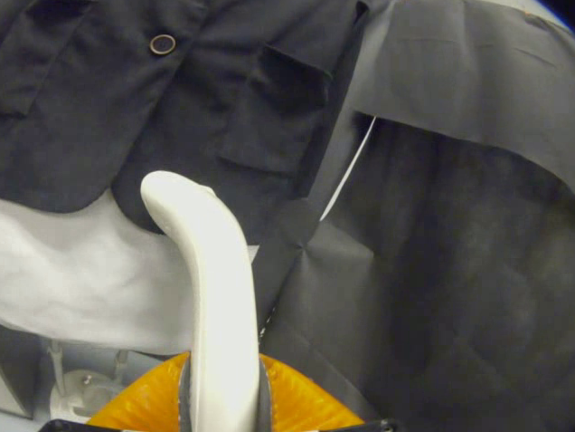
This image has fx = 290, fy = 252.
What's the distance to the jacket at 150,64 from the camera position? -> About 0.207 m.
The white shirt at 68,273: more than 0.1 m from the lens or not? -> Yes.
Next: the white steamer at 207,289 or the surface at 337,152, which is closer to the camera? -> The white steamer at 207,289.
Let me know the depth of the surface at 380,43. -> About 0.784 m.
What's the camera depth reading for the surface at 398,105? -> About 0.718 m.
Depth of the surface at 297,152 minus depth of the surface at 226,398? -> About 0.254 m.
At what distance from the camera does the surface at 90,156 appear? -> About 0.205 m.
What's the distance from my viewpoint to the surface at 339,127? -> About 0.882 m.
